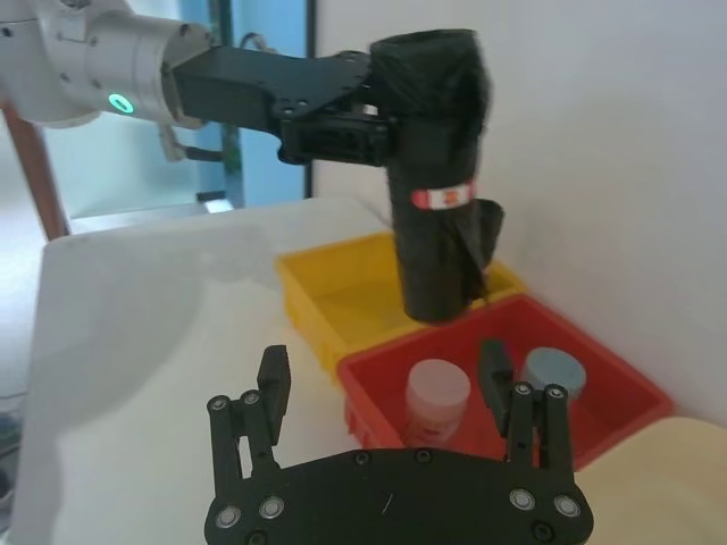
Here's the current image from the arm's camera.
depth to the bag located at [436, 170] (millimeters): 217
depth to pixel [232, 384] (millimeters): 442
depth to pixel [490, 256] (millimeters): 463
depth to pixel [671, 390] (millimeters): 389
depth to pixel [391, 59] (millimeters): 193
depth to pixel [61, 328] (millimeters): 494
